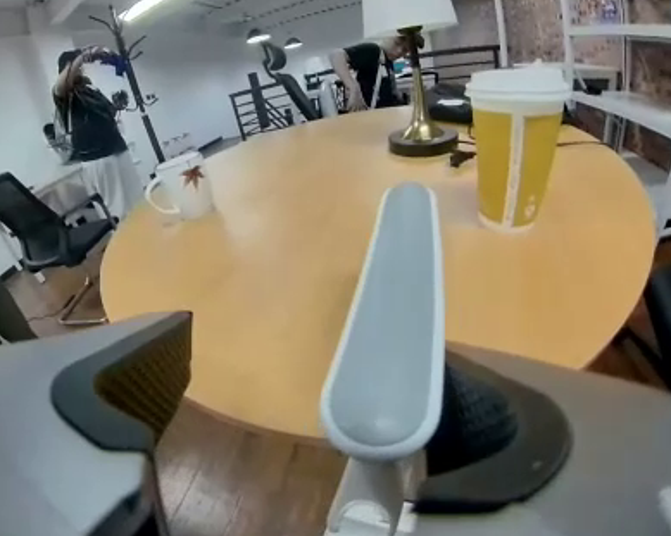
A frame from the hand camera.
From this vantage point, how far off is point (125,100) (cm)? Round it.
about 125 cm

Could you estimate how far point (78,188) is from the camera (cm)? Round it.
about 195 cm

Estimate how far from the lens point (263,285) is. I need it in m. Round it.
about 0.22 m

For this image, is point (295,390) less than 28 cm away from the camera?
yep

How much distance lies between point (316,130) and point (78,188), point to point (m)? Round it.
about 3.04 m

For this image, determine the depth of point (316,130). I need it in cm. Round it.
about 72 cm

